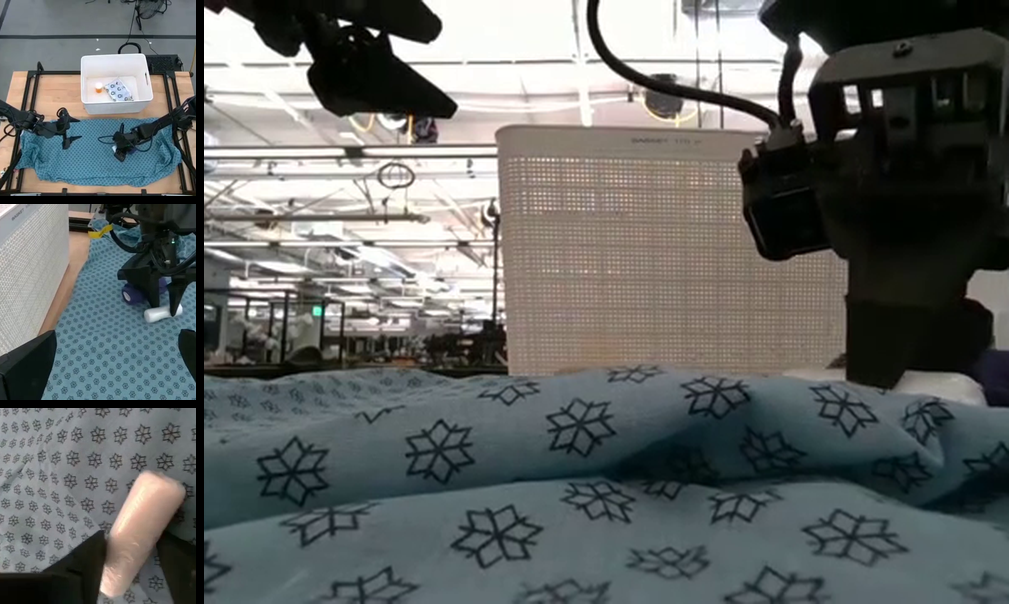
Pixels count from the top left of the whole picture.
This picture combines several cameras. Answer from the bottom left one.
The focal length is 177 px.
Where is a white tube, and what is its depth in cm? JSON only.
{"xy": [141, 525], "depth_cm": 8.4}
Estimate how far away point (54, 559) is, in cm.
14.4
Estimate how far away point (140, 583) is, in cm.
11.1
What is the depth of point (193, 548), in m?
0.078
